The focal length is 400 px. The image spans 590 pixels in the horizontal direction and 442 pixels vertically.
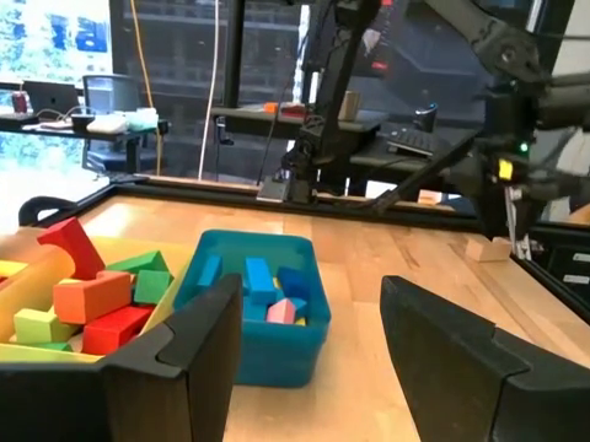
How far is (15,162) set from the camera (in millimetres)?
2922

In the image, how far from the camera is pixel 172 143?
9.863 ft

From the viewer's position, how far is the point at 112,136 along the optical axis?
1948 millimetres

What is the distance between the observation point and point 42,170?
2.979 meters

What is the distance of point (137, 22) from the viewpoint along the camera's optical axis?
2807 millimetres

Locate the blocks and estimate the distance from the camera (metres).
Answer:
[71,301], 0.300 metres

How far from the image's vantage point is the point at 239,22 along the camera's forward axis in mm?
1075

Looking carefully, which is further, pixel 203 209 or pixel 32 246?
pixel 203 209

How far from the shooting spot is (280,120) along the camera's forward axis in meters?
1.058

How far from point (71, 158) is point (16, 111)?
0.880 metres

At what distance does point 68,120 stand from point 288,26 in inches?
58.90

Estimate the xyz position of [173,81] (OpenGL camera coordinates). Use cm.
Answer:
(-90.2, 103.6, -290.2)

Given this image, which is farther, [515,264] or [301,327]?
[515,264]

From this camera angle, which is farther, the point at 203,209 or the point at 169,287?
the point at 203,209

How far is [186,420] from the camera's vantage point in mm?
60

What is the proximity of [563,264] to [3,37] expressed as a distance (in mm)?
3651

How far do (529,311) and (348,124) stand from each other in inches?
26.53

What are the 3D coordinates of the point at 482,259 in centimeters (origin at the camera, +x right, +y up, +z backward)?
(29.0, -6.0, -63.8)
